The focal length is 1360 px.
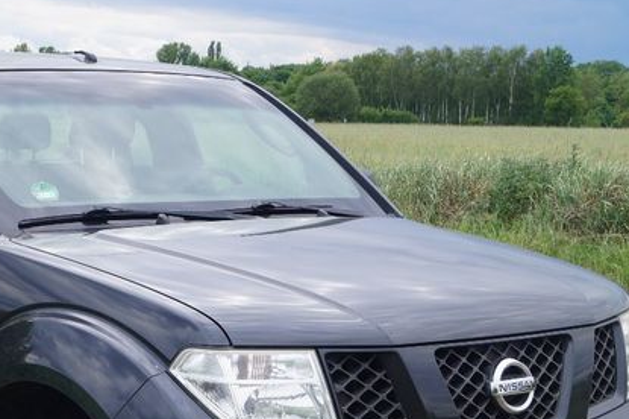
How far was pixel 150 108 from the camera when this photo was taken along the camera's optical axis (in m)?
4.90

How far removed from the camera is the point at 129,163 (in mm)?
4615

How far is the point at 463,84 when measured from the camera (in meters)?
46.6

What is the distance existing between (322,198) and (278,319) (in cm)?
165

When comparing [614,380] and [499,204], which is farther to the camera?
[499,204]

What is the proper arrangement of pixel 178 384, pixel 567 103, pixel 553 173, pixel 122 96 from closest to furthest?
pixel 178 384 → pixel 122 96 → pixel 553 173 → pixel 567 103

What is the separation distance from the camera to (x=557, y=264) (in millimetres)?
4306

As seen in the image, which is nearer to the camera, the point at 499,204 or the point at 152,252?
the point at 152,252

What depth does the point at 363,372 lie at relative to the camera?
335 centimetres

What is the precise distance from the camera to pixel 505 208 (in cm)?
1502

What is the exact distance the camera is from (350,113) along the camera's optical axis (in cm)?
4583

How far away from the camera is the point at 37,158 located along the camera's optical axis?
4.43 m

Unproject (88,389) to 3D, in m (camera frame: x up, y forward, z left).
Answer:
(-0.45, 3.39, 0.57)

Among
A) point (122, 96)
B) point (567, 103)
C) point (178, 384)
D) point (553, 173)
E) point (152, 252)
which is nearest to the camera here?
point (178, 384)

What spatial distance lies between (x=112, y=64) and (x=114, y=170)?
830mm

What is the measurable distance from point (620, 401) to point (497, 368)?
611mm

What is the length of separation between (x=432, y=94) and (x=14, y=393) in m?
42.6

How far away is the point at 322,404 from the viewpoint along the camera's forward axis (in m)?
3.27

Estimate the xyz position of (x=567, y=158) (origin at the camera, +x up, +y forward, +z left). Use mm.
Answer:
(554, 15752, -2818)

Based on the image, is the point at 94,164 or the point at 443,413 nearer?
the point at 443,413

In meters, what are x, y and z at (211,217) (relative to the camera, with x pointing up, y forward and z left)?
(-0.03, 4.49, 0.34)

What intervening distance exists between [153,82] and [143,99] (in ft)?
0.61

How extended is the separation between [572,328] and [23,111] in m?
1.97
